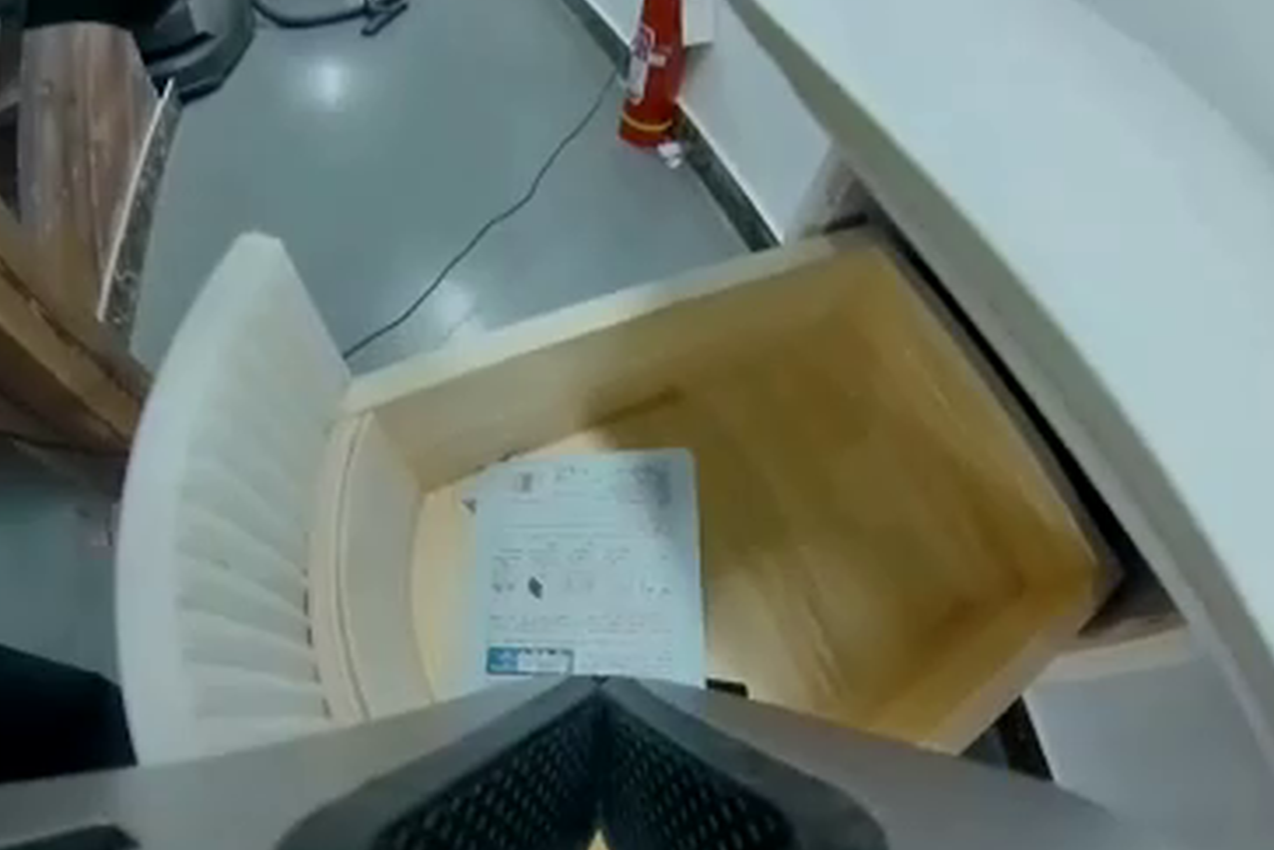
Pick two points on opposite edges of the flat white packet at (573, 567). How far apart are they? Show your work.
Real span ≈ 12.2 cm
Edge pixels: (475, 569), (699, 566)
Span in the image = sqrt((699 - 475)^2 + (569 - 566)^2) = 224 px
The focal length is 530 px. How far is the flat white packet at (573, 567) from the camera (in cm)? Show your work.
Depth = focal length * real span / span in the image = 530 * 12.2 / 224 = 28.9 cm
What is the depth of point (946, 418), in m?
0.259
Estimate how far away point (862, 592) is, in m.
0.278
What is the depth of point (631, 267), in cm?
115.6
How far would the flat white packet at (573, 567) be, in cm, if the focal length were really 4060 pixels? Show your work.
Depth = focal length * real span / span in the image = 4060 * 12.2 / 224 = 221.1 cm
